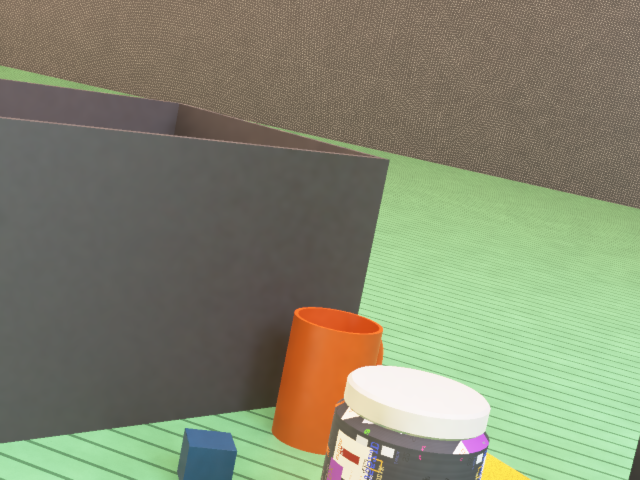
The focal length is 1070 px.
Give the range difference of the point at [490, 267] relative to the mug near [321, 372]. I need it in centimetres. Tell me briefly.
104.8 cm farther.
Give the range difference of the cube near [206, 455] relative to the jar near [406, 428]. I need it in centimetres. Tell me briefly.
14.0 cm farther.
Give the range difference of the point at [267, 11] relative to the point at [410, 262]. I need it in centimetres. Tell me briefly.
244.9 cm farther.
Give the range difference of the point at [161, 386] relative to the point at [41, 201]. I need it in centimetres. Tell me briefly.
11.4 cm farther.
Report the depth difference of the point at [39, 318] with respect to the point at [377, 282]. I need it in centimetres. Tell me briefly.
Approximately -81.0 cm.
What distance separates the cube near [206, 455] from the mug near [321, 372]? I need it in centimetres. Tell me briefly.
Roughly 13.7 cm.
